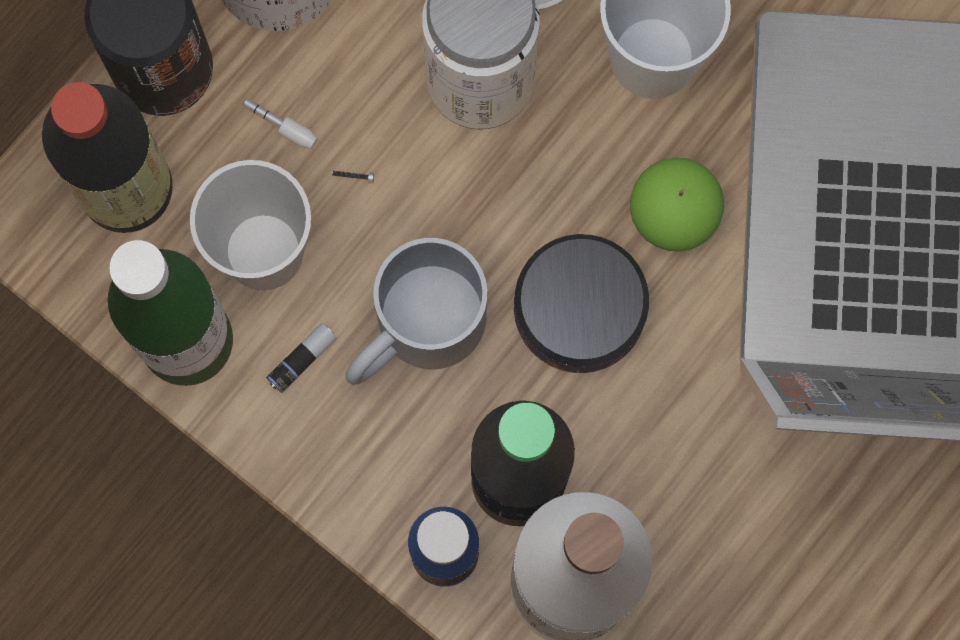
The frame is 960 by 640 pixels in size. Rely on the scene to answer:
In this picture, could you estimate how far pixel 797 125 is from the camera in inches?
61.43

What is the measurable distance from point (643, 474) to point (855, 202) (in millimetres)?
222

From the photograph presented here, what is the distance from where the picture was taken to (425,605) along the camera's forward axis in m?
1.516

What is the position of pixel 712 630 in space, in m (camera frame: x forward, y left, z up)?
(1.514, -0.146, -0.195)

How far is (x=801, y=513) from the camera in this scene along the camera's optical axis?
152.7cm

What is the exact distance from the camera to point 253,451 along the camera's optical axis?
1.533 meters

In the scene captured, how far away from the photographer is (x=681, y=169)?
1.515 m

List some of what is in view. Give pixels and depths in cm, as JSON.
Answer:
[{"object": "battery", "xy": [301, 358], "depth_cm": 153.0}]

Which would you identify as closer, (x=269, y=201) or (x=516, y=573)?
(x=516, y=573)

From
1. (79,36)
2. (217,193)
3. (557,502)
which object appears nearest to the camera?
(557,502)

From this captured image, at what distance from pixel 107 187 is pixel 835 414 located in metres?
0.451

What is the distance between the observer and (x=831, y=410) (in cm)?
134.5

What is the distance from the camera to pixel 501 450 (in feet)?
4.375

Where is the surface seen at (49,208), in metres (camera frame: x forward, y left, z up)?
(1.561, 0.278, 0.072)

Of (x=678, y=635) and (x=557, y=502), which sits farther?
(x=678, y=635)

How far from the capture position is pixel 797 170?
5.102 feet

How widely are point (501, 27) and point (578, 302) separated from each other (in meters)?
0.191

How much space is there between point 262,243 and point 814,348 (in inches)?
14.15
